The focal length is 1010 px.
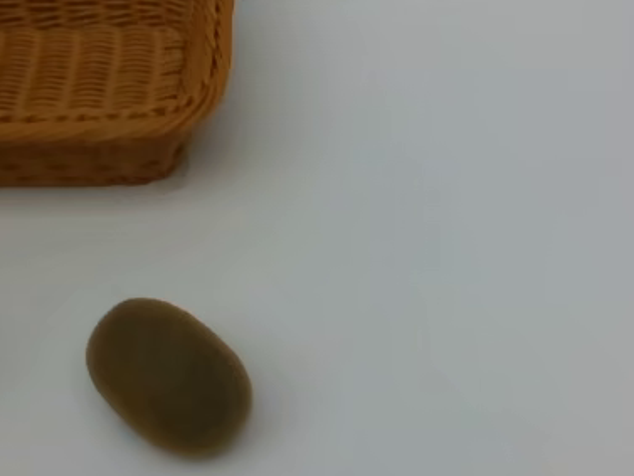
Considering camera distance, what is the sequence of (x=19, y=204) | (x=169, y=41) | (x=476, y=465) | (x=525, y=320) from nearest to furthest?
(x=476, y=465)
(x=525, y=320)
(x=19, y=204)
(x=169, y=41)

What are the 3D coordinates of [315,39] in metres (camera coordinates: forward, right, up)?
(0.661, -0.001, 0.128)

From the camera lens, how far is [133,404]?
419mm

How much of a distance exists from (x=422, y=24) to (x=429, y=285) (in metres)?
0.230

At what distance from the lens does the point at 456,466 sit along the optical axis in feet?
1.418

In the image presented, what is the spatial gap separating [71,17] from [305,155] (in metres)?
0.201

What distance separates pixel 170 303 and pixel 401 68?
0.256 m

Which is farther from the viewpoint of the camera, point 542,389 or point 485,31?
point 485,31

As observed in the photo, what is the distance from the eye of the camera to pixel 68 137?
498mm

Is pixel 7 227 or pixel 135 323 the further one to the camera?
pixel 7 227

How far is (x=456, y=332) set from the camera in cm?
48.5

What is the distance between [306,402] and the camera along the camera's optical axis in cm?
45.6

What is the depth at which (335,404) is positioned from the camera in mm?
455

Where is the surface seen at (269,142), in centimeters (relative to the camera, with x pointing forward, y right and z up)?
(58.9, -2.7, 5.6)

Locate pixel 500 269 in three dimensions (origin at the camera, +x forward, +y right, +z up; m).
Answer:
(0.513, 0.091, -0.016)

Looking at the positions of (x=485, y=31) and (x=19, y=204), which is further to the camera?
(x=485, y=31)

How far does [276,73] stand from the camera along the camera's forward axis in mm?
636

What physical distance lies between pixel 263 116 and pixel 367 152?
0.070 m

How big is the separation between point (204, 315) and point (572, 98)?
0.864 ft

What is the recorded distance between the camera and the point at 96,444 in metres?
0.440

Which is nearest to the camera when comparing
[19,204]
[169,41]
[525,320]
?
[525,320]

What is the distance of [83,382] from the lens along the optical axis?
1.526 feet

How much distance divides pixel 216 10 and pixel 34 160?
132mm
